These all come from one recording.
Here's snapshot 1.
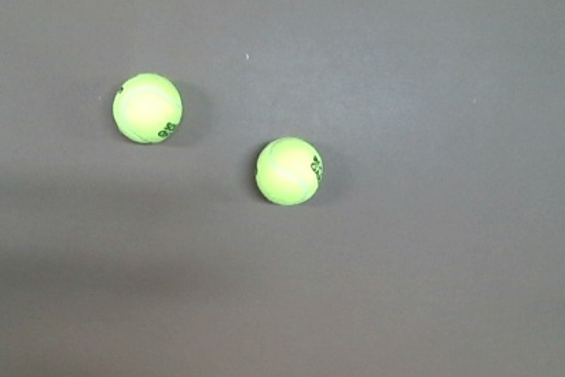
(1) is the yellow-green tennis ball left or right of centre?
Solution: left
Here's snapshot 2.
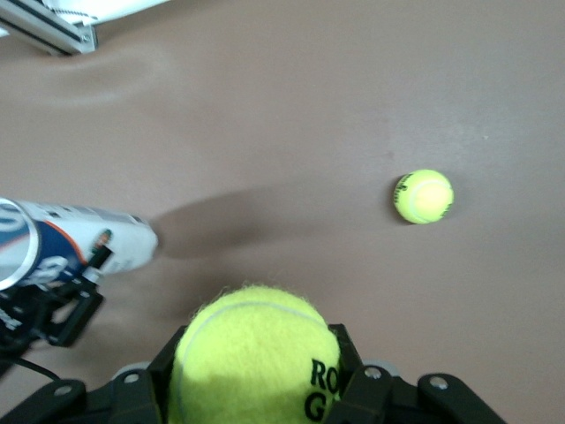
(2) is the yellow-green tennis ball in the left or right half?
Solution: right
